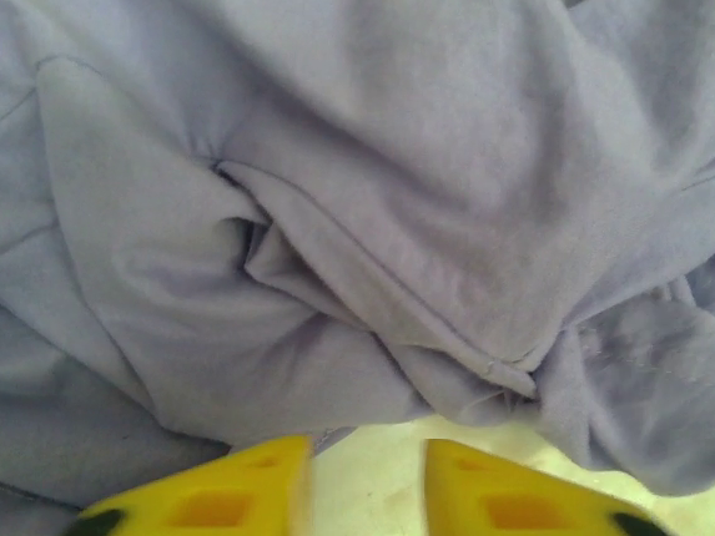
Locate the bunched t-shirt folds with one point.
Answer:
[383,191]

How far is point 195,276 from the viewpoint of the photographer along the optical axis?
153mm

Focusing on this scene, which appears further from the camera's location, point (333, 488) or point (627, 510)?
point (333, 488)

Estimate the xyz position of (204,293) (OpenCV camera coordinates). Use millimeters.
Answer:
(-48, 8, 155)

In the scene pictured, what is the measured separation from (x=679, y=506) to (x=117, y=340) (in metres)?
0.210

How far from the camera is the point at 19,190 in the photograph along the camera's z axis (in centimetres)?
17.0

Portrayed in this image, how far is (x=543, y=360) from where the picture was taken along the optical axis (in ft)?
0.445

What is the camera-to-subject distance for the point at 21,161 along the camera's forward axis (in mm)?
166

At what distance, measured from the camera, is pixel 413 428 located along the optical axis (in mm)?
171

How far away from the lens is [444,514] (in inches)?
2.82

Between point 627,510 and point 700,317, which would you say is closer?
point 627,510

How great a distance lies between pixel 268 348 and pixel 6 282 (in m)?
0.089

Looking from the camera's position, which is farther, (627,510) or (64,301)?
(64,301)

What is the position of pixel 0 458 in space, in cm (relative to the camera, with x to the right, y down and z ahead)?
(-10.0, 5.4, 13.6)

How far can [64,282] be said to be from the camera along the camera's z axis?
0.542 ft

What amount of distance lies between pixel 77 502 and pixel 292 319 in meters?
0.081

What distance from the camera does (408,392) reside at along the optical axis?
0.537 ft

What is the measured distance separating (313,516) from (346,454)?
0.072ft
